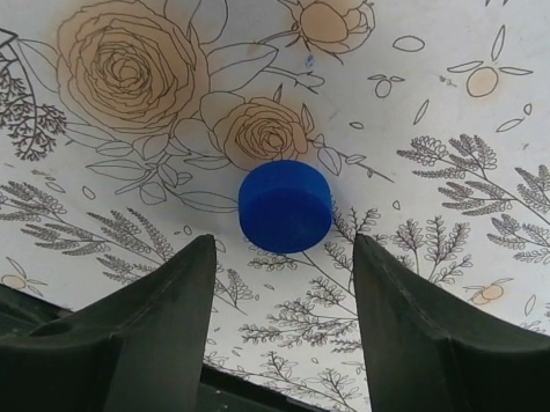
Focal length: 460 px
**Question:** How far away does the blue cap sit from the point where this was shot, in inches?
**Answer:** 5.4

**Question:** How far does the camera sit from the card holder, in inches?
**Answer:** not in the image

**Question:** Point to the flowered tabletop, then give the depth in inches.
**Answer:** x=474, y=8, 4.4 inches

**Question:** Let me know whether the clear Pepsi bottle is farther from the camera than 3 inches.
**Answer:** clear Pepsi bottle not found

